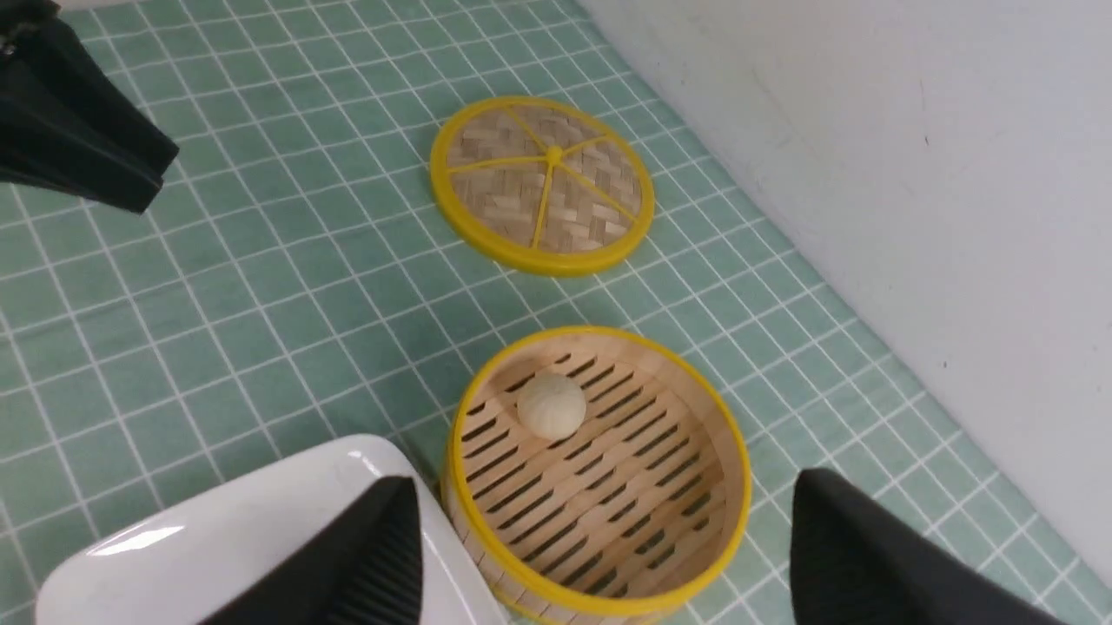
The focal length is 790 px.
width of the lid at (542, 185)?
Around 22.1 cm
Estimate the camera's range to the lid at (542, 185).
Around 74.2 cm
